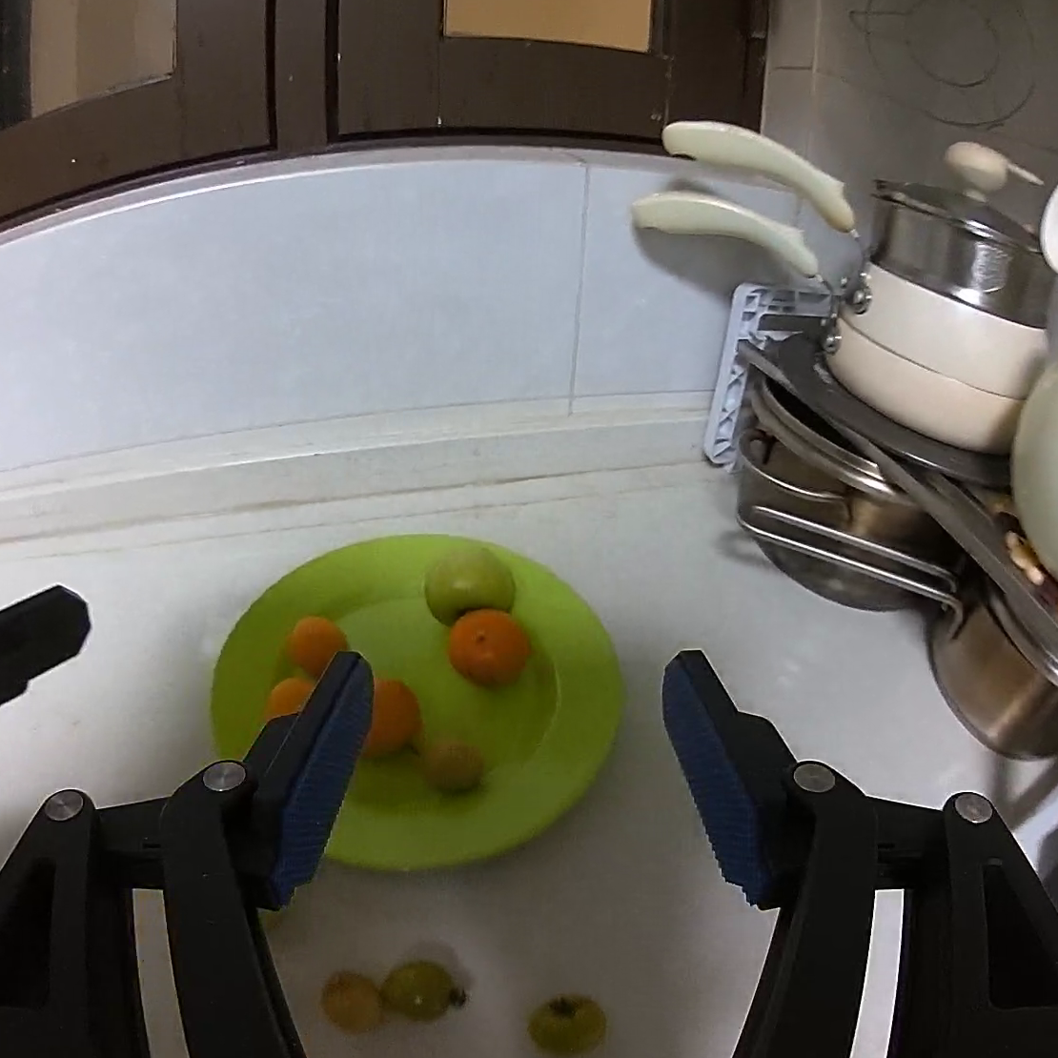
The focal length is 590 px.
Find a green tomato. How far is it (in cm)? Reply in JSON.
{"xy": [470, 579], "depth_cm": 32.1}
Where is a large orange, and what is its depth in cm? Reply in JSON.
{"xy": [486, 644], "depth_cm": 29.6}
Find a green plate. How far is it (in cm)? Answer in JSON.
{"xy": [544, 735], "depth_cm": 28.3}
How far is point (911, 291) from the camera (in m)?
0.278
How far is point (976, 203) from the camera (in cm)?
24.8
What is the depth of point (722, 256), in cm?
41.6
